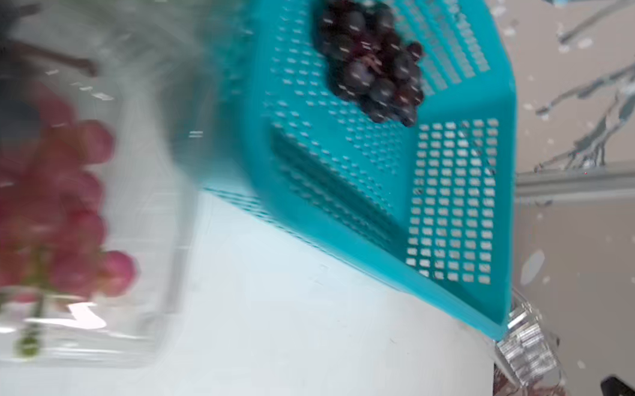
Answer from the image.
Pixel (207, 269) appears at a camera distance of 24.7 centimeters.
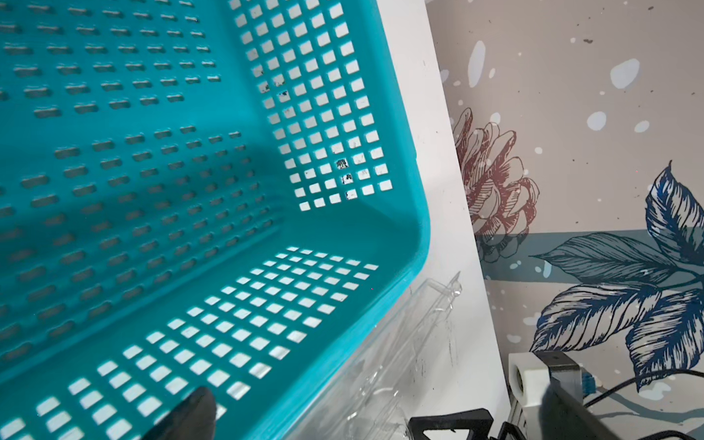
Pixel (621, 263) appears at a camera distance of 46.5 centimeters.
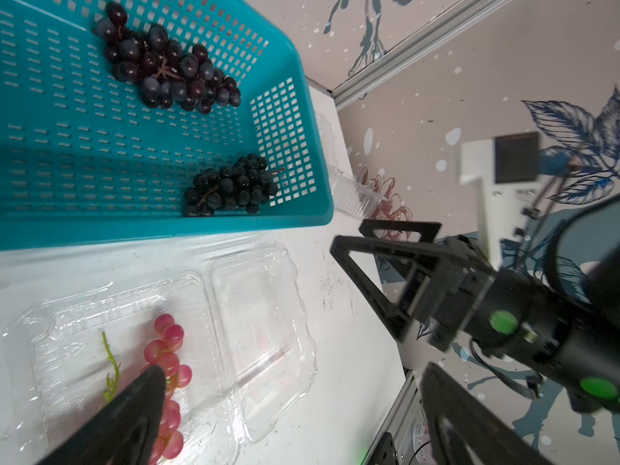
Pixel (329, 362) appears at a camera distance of 45.1 centimeters.
